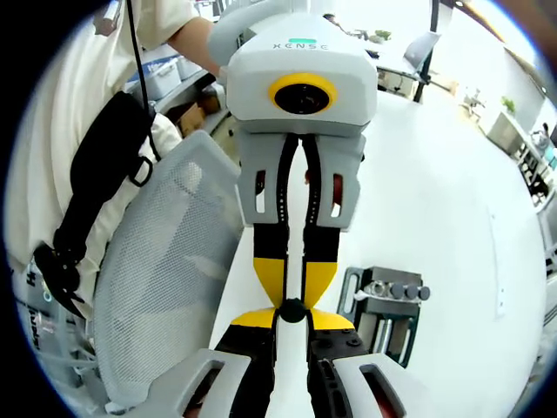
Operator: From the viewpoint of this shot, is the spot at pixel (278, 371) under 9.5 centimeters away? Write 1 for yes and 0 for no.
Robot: 0
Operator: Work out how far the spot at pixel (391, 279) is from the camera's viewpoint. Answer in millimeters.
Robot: I'd say 207 millimeters.
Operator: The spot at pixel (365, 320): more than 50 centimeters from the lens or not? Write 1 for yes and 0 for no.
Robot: 0
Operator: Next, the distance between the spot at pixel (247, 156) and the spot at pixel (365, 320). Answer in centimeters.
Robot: The distance is about 23.5 centimeters.
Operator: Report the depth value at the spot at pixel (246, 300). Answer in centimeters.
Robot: Around 25.6 centimeters.
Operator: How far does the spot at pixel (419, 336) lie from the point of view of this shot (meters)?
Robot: Estimated at 0.197 meters.
